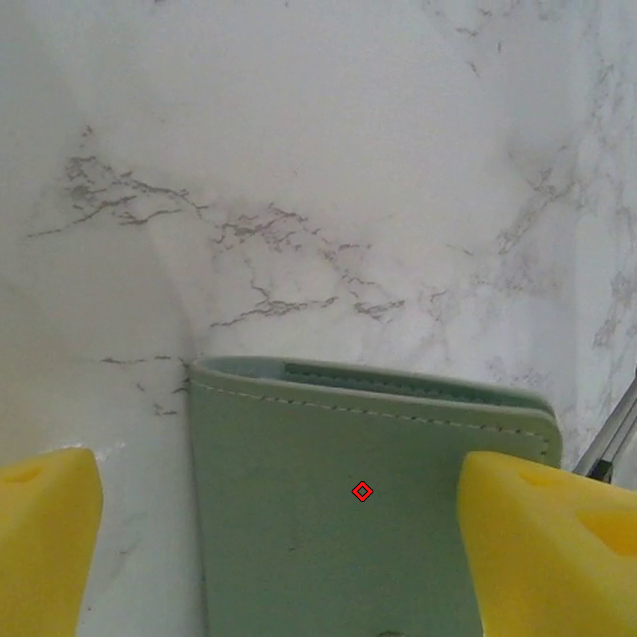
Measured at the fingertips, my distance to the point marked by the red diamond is twenty millimetres.
